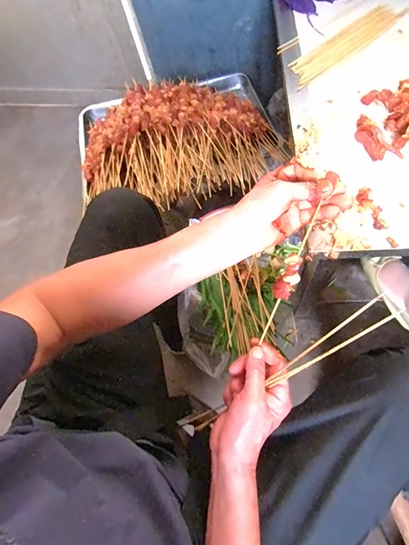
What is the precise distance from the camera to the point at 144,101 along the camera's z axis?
0.62m

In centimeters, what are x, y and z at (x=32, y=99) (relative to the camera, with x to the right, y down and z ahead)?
(-66.2, -70.2, 120.2)

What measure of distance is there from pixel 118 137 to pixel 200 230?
1.418 ft

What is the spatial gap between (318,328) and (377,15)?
727mm

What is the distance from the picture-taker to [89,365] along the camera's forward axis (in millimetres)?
475

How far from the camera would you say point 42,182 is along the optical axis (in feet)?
3.62

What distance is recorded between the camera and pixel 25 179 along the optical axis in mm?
1118

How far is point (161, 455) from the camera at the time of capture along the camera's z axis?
38.2cm

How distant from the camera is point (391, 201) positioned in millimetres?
359

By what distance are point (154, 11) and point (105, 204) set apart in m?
0.83

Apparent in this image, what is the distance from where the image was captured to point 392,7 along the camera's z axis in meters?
0.49

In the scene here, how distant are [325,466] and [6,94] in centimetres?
151.7

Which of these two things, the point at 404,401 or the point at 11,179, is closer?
the point at 404,401

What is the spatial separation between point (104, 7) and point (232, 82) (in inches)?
20.98

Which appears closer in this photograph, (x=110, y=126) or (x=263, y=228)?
(x=263, y=228)

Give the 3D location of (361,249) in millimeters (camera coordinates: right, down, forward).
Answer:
(195, -32, 347)

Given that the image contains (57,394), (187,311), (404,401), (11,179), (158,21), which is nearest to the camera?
(404,401)

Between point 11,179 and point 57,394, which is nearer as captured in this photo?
point 57,394

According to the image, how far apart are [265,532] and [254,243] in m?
0.29

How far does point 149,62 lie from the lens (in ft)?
3.44

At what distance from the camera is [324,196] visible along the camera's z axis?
318mm

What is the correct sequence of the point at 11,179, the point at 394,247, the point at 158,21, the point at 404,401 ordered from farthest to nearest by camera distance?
the point at 11,179, the point at 158,21, the point at 394,247, the point at 404,401

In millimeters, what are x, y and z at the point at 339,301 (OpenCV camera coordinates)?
(315, 57, 674)
